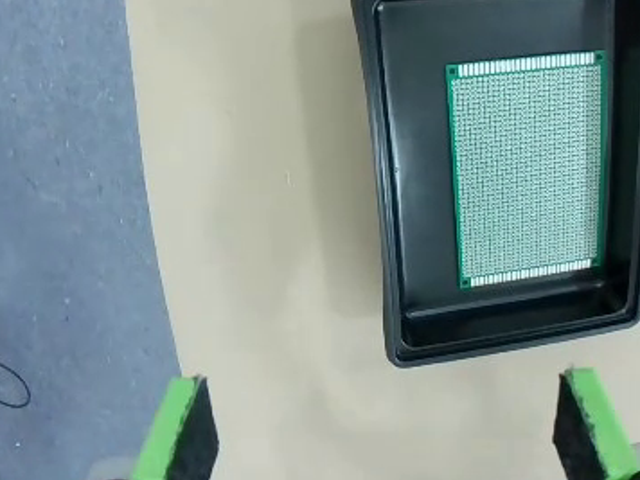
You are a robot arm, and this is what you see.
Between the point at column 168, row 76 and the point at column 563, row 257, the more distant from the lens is the point at column 563, row 257.
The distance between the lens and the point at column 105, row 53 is 110.2 centimetres.
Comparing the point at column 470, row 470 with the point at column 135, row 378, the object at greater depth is the point at column 135, row 378.
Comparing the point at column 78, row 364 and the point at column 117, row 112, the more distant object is the point at column 78, row 364.
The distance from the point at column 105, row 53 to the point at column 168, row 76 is 91.5 centimetres.
